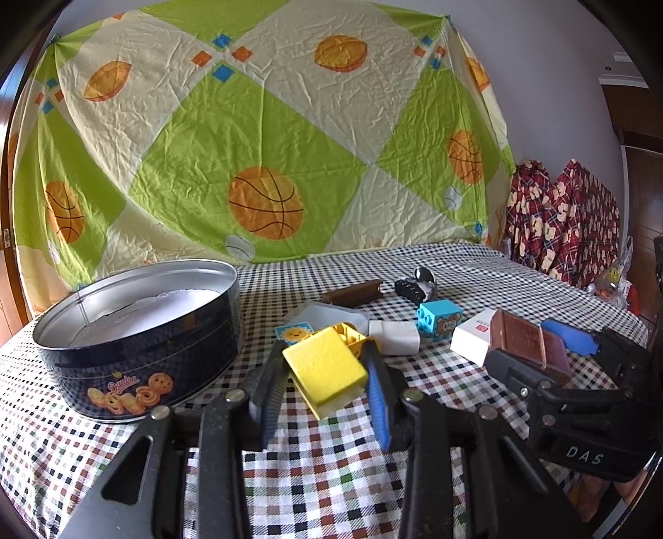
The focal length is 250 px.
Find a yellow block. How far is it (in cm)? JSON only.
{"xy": [327, 375], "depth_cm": 9.2}
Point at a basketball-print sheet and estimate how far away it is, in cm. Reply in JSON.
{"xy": [281, 129], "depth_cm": 44.7}
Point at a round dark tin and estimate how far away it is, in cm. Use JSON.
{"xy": [143, 337], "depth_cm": 13.7}
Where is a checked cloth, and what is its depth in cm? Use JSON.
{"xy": [323, 478], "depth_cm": 11.3}
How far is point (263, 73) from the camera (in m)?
0.388
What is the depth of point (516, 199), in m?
0.642
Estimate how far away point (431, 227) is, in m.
0.613
